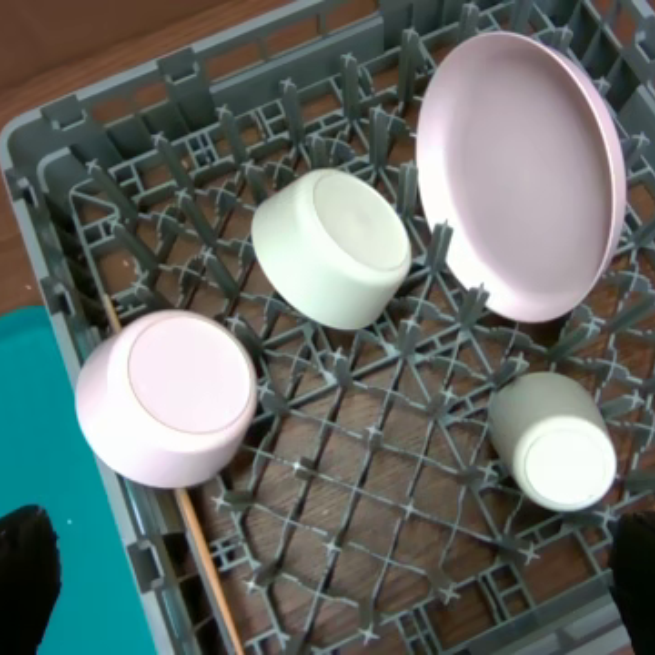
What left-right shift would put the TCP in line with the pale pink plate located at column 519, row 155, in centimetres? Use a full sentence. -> The lateral move that lines the hand up with the pale pink plate is 11.7 centimeters right.
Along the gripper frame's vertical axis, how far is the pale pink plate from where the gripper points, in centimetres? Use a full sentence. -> In the gripper's own frame, the pale pink plate's up/down displacement from the approach line is 1.3 centimeters up.
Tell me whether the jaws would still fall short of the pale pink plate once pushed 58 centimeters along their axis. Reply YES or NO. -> NO.
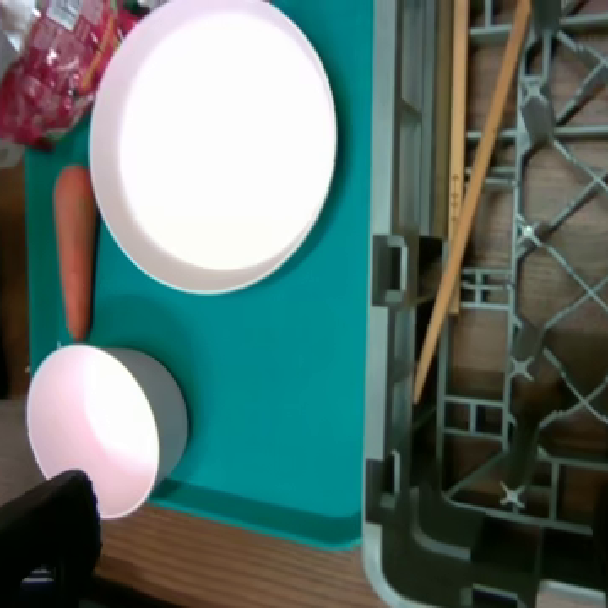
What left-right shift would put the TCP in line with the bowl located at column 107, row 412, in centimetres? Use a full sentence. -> The lateral move that lines the hand up with the bowl located at column 107, row 412 is 18.3 centimeters left.
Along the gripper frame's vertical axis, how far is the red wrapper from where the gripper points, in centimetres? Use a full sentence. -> In the gripper's own frame, the red wrapper's up/down displacement from the approach line is 5.5 centimeters up.
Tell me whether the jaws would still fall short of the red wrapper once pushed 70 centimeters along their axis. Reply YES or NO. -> NO.
